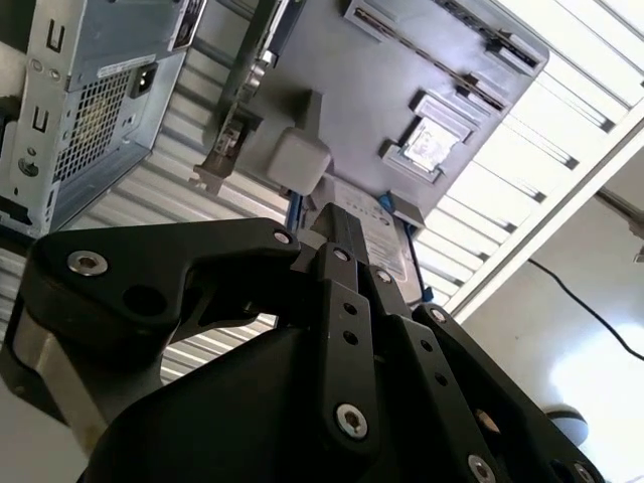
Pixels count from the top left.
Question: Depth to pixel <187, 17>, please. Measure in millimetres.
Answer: 269 millimetres

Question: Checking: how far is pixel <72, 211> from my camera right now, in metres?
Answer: 0.244 metres

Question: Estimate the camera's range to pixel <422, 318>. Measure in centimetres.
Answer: 11.5 centimetres

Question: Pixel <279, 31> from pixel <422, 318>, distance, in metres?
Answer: 0.199 metres

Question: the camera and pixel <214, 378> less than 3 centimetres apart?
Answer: no

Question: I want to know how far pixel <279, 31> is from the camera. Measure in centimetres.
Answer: 23.7 centimetres

